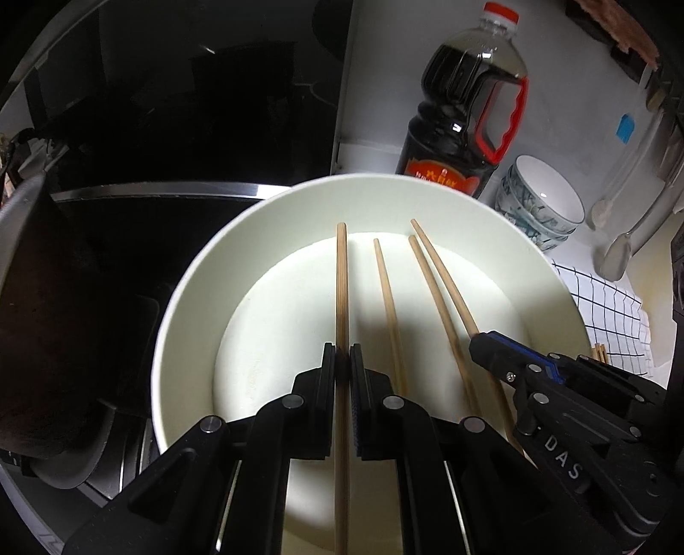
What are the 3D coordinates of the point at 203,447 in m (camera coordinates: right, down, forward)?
(-0.038, 0.044, 0.054)

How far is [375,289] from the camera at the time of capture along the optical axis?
202 mm

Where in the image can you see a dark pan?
(39, 308)

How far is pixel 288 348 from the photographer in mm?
171

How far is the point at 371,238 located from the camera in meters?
0.23

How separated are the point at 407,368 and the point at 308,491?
106mm

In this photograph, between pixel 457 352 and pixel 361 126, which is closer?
pixel 457 352

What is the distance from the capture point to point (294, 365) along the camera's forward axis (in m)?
0.17

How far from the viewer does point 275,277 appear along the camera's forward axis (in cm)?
19.7

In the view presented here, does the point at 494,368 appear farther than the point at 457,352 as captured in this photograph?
No

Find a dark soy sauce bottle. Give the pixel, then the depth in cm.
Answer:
(462, 120), 17.5 cm

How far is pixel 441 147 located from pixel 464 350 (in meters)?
0.17

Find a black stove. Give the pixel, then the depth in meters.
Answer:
[171, 107], 0.187 meters

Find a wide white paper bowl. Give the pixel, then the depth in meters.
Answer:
(193, 308), 0.131 meters

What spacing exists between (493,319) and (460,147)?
0.513 ft

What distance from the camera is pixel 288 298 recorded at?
0.19 meters

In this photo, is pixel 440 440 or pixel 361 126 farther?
pixel 361 126

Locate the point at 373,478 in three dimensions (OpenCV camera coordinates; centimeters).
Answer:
(2.0, 12.1, 13.1)

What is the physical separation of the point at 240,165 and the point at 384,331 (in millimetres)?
231

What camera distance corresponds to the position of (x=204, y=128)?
0.21 meters

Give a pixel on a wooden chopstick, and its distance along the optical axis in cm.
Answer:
(342,278), 17.8 cm

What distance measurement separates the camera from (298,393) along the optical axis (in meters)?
0.09
